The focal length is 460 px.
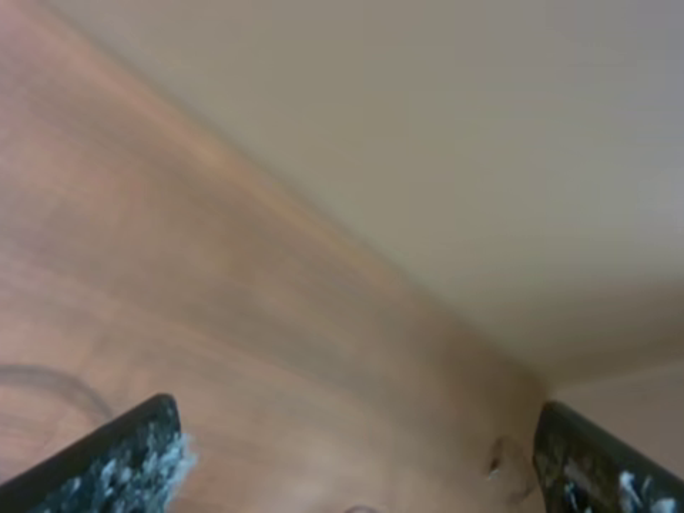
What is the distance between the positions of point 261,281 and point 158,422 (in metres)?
0.465

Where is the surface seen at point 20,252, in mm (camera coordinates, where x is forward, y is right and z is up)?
(374, -253, 3)

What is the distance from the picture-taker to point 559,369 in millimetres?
984

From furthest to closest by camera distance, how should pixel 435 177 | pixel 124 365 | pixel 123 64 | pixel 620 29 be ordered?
pixel 435 177 → pixel 123 64 → pixel 620 29 → pixel 124 365

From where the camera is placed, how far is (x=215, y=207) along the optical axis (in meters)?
0.544

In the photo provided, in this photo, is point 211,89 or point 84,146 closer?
point 84,146

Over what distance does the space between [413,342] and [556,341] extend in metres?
0.355

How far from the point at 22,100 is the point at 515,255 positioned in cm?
64.3

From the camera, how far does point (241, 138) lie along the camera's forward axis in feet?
1.894

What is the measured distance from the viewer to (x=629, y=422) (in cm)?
92.3

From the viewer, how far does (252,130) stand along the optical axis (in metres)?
0.567

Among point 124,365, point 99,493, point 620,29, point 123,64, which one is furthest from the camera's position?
point 123,64

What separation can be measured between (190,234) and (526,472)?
719 millimetres

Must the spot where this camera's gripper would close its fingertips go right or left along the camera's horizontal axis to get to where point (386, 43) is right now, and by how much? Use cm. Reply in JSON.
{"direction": "right", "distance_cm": 4.3}

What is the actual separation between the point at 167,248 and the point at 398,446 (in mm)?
378

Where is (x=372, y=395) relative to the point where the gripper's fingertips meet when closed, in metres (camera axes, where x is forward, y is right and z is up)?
(0.509, 0.037, -0.149)

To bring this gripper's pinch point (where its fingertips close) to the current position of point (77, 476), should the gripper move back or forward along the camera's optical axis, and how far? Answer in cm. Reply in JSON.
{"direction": "back", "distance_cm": 3.2}

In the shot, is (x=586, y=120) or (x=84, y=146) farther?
(x=586, y=120)

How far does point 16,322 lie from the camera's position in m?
0.352

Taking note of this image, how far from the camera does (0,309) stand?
0.347 m

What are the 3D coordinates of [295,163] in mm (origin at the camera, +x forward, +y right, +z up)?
(601, -59, 120)

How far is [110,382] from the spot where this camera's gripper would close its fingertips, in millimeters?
350

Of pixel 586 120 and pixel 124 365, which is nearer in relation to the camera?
pixel 124 365

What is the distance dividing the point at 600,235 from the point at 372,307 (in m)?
0.355

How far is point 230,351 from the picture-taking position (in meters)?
0.476

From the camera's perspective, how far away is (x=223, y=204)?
55.6 centimetres

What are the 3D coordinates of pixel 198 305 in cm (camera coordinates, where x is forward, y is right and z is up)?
(47.2, -14.3, -5.0)
